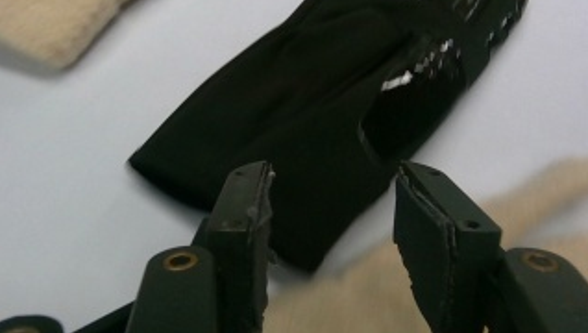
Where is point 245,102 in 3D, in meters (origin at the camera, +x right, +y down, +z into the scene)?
(-0.021, -0.028, 0.176)

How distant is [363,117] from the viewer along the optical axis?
0.156 m

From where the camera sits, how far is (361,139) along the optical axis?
0.153 metres

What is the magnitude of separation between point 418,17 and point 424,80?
1.64 inches

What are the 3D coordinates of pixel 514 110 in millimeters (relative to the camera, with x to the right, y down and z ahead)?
(97, -25, 174)

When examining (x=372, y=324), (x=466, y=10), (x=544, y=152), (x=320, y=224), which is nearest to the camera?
(x=372, y=324)

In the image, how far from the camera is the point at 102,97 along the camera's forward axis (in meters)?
0.192

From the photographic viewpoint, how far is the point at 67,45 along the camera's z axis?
195mm

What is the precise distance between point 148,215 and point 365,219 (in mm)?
84

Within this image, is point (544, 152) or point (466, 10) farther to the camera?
point (466, 10)

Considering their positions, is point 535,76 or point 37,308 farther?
point 535,76

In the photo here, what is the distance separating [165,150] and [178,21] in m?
0.088

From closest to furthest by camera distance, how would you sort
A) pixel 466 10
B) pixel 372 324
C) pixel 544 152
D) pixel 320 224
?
pixel 372 324
pixel 320 224
pixel 544 152
pixel 466 10

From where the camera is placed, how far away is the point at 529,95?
17.8 cm

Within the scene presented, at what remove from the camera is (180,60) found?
0.664ft

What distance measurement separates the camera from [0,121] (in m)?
0.188

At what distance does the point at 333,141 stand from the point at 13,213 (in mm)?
132

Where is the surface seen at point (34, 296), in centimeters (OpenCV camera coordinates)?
(-9.4, 4.7, 14.4)

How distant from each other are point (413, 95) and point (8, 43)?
18.9cm

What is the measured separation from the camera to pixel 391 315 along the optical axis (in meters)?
0.117

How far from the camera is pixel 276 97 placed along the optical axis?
6.92 inches

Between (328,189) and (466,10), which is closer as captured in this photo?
(328,189)
